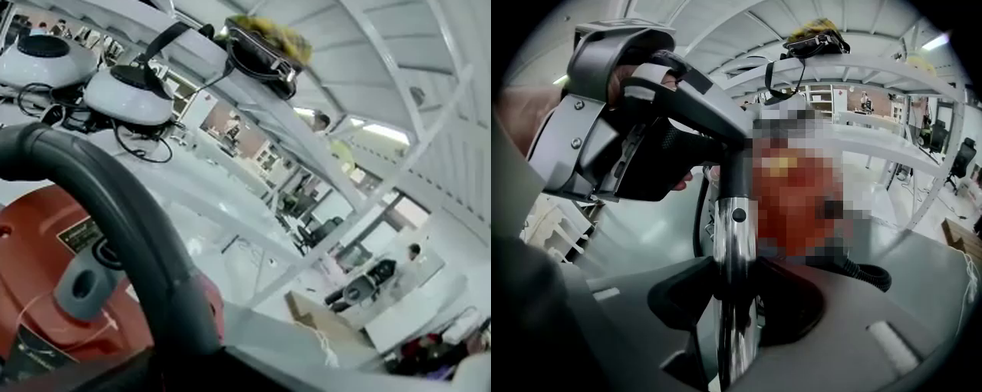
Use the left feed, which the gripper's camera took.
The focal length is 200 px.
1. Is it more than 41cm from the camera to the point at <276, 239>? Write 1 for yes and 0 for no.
1
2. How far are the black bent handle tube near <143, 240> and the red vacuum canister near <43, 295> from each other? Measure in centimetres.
8.9cm
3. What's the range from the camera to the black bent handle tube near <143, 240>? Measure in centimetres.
7.6cm
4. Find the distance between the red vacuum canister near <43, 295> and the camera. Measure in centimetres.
7.2cm
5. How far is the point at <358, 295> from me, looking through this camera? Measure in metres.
2.586m
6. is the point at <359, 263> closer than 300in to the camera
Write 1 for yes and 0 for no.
1
